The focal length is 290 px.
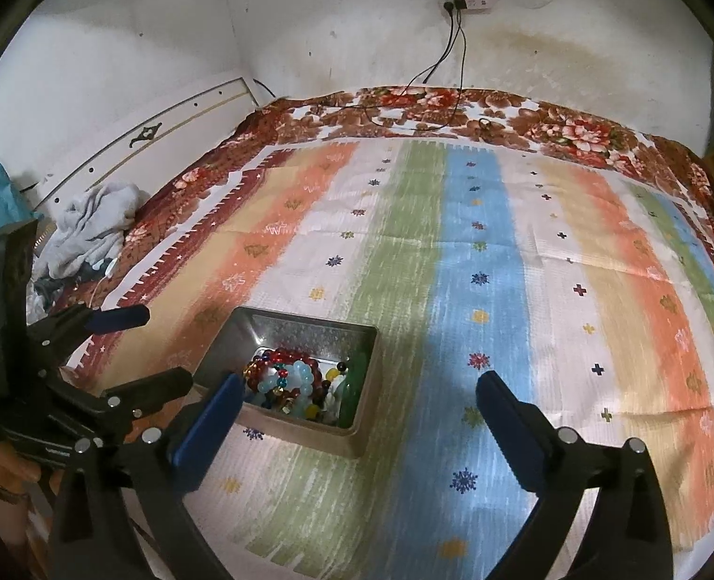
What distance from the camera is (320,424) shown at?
175 millimetres

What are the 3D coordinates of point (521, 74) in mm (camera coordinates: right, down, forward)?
(588, -785, 694)

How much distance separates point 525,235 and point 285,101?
112.1 cm

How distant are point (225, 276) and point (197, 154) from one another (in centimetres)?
78.4

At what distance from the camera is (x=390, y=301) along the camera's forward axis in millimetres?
331

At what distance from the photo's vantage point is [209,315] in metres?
0.343

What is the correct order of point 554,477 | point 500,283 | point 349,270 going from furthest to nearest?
point 349,270 > point 500,283 > point 554,477

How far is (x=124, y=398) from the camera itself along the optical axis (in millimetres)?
97

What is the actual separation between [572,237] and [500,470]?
1.219ft

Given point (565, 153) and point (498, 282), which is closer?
point (498, 282)

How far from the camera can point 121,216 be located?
516 mm

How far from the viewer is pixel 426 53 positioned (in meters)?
0.781

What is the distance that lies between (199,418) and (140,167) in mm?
1003

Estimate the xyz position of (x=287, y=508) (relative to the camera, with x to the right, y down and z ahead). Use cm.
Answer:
(-5.8, 17.8, 18.1)

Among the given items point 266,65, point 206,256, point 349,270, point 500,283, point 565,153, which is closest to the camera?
point 500,283

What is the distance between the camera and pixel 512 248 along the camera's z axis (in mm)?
362

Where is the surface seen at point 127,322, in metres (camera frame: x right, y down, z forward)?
(-0.185, 0.025, 0.178)

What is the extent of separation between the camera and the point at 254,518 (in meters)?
0.174

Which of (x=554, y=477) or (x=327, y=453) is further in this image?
(x=327, y=453)

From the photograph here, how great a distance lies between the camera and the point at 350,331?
242 millimetres

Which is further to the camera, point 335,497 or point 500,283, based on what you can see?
point 500,283

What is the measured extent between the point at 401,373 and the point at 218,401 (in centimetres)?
20.6

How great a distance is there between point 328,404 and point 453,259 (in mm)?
240
